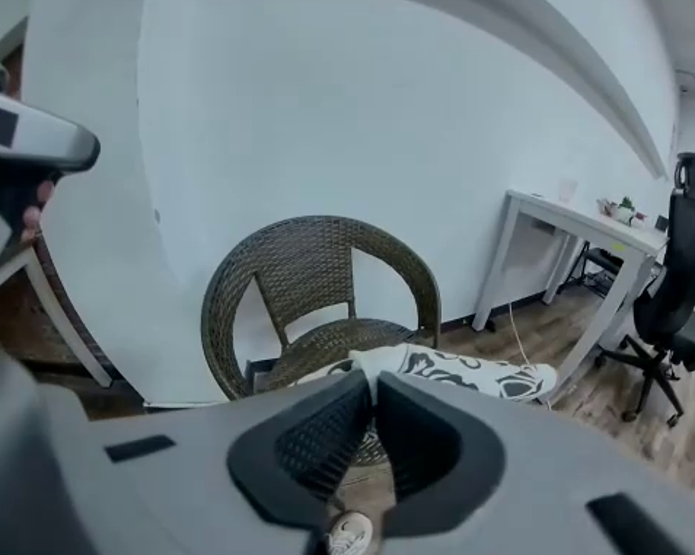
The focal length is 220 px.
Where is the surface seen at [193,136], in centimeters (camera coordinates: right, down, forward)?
(-40.4, -35.2, 44.4)

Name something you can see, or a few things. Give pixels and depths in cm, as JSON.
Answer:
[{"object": "chair", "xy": [318, 284], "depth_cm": 62.0}]

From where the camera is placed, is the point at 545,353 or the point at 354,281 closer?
the point at 354,281

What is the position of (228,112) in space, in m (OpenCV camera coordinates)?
(-0.309, -0.405, 0.438)

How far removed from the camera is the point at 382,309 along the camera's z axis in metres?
0.870

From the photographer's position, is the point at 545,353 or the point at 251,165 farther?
the point at 545,353

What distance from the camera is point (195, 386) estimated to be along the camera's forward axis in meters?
0.769

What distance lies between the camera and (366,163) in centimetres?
58.5

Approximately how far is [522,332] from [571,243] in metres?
0.679

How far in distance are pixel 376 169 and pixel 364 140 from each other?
91 millimetres

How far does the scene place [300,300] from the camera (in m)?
0.602

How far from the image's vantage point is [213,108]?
0.423m

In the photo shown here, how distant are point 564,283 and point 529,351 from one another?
822 mm

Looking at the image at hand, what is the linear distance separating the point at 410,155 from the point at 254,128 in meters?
0.447

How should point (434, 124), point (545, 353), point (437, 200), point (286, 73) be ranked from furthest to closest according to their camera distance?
point (545, 353), point (437, 200), point (434, 124), point (286, 73)

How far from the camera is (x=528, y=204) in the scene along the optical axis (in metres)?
0.658

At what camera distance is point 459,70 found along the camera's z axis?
1.531ft

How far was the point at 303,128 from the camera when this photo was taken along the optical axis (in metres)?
0.503
